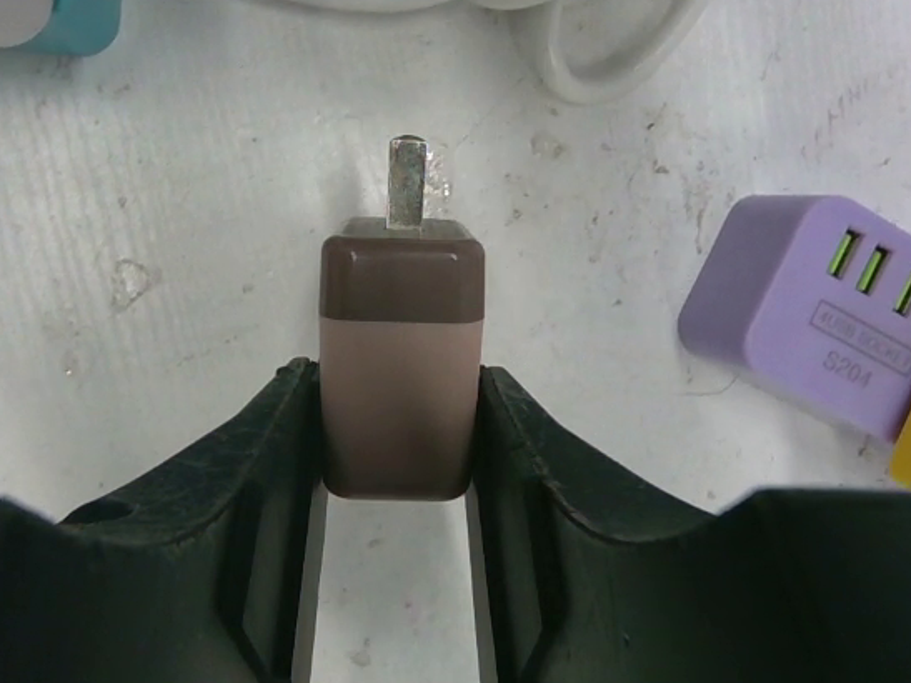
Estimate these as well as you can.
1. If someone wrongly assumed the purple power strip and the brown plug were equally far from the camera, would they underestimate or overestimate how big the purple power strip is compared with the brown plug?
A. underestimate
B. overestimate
A. underestimate
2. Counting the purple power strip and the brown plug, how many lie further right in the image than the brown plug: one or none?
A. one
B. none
A. one
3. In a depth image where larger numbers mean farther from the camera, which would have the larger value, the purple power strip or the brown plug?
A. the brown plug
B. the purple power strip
B. the purple power strip
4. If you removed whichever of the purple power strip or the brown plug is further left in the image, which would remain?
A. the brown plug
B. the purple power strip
B. the purple power strip
